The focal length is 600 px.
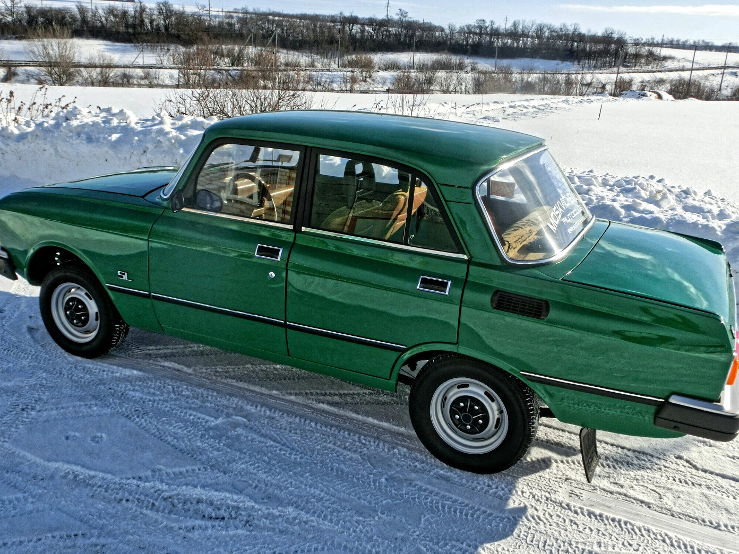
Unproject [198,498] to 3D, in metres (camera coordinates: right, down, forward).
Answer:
(-0.89, 1.16, 3.17)

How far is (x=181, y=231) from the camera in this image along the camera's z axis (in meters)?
3.88

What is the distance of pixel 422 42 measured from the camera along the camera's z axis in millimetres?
79286

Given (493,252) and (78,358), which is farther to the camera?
(78,358)

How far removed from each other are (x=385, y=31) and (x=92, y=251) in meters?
81.7

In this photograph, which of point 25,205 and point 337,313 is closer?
point 337,313

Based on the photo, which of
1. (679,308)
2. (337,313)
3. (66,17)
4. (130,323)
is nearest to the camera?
(679,308)

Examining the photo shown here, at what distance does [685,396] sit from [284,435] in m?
2.24

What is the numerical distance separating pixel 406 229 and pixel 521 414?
1.17m

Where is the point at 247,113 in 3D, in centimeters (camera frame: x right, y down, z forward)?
(-265, -355, 1307)

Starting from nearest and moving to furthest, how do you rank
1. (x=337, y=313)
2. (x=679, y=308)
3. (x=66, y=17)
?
(x=679, y=308) < (x=337, y=313) < (x=66, y=17)

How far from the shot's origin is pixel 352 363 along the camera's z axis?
11.7 feet

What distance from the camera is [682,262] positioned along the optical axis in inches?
136

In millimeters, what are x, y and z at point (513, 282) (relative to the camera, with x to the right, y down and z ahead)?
(731, 28, 3035)

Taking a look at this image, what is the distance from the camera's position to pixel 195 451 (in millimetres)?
3528

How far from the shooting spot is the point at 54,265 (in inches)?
181

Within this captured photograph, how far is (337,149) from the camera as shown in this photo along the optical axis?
3506 mm

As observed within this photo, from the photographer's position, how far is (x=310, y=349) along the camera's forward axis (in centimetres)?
367

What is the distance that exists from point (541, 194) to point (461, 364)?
110cm

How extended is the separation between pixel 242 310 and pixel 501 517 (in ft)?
6.33

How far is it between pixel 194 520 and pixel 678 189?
7599mm

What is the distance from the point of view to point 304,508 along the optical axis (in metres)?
3.11
